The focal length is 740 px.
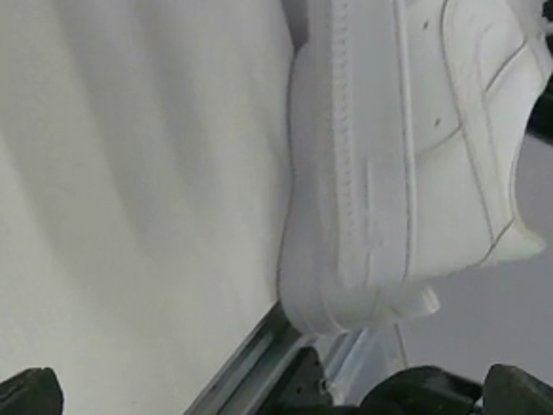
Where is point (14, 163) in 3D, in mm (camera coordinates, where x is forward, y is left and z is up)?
(355, 125, 20)

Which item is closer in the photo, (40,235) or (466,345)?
(40,235)

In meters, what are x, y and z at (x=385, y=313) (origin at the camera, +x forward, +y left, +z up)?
(0.556, -0.082, -0.080)

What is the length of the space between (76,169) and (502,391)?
11.93 inches

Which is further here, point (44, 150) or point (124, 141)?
point (124, 141)

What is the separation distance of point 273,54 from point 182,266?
0.801 feet

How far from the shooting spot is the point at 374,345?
75.4 centimetres

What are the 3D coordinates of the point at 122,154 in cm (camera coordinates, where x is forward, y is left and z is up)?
(43.2, 8.9, 3.0)

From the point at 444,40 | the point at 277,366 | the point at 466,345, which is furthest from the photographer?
the point at 466,345

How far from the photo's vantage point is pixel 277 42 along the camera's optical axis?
65.1 cm

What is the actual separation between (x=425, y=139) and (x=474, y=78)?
0.110 ft

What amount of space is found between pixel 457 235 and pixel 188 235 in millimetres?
186

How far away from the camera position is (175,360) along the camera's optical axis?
0.447m

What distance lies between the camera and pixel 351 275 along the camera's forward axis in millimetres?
381

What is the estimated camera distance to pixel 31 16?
0.382 metres

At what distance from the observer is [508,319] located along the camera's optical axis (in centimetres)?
78.7

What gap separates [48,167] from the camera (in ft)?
1.234

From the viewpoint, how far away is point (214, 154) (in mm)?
529

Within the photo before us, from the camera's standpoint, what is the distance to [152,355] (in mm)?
428

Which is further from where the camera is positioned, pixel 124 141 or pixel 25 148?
pixel 124 141

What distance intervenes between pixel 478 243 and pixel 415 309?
0.637 feet

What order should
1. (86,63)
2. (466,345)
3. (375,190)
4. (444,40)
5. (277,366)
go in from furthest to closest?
(466,345), (277,366), (86,63), (375,190), (444,40)

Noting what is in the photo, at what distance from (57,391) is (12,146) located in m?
0.232
